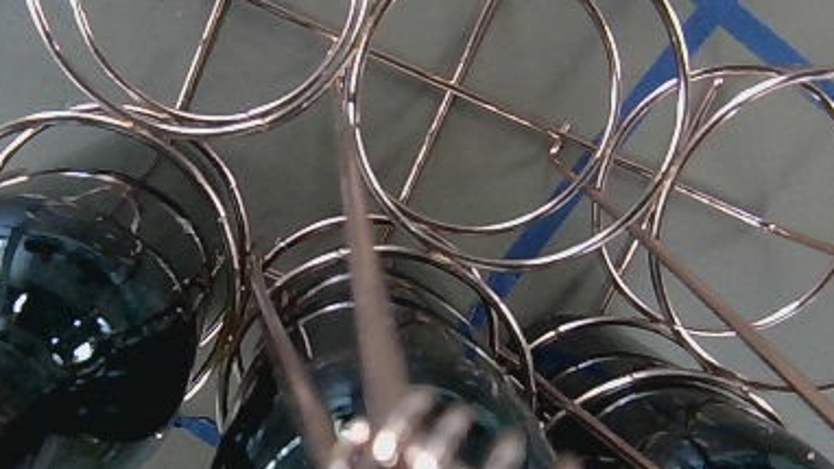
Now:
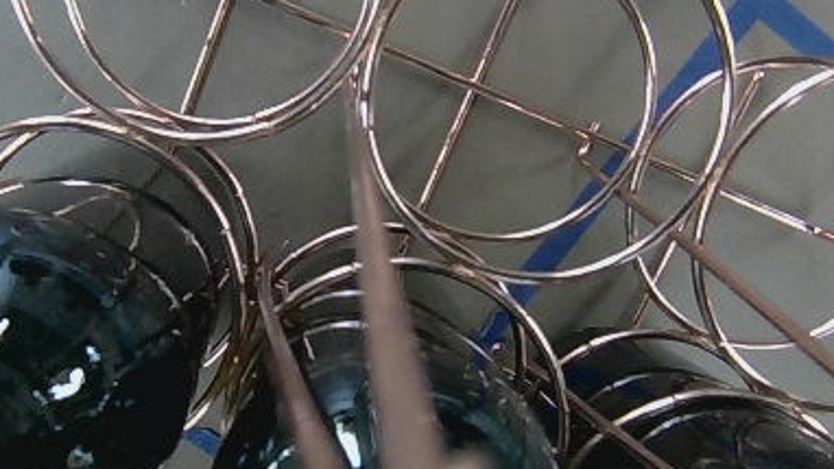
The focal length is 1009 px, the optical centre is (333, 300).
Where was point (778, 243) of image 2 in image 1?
[740, 235]
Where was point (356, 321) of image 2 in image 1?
[345, 302]
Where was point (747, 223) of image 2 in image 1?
[711, 217]
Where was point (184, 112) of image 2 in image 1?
[180, 109]
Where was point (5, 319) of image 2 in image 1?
[23, 293]
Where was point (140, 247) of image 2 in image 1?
[142, 233]
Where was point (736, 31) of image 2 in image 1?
[694, 39]
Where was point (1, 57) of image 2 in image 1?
[6, 67]
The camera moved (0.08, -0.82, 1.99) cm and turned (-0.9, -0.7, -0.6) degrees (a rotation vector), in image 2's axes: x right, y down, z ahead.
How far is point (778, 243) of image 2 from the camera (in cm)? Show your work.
Same point in image 1: (740, 235)
Lens distortion: small
Corrected for the turn = (740, 235) rotated by (0.9, 0.7, 0.6) degrees = (756, 223)
Disparity in x = 756 − 778 = -22 px
Pixels from centre = 756 − 333 = 423 px
Depth = (focal length × move right − pixels from centre × move ahead) ÷ disparity = (1009 × 0.08 − 423 × 1.99) ÷ (-22) = (80.72 − 841.77) ÷ (-22) = -761.05 ÷ (-22) = 34.6 cm
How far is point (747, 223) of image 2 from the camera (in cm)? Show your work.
Same point in image 1: (711, 217)
Lens distortion: small
Corrected for the turn = (711, 217) rotated by (0.9, 0.7, 0.6) degrees = (727, 205)
Disparity in x = 727 − 747 = -20 px
Pixels from centre = 727 − 333 = 394 px
Depth = (focal length × move right − pixels from centre × move ahead) ÷ disparity = (1009 × 0.08 − 394 × 1.99) ÷ (-20) = (80.72 − 784.06) ÷ (-20) = -703.34 ÷ (-20) = 35.2 cm
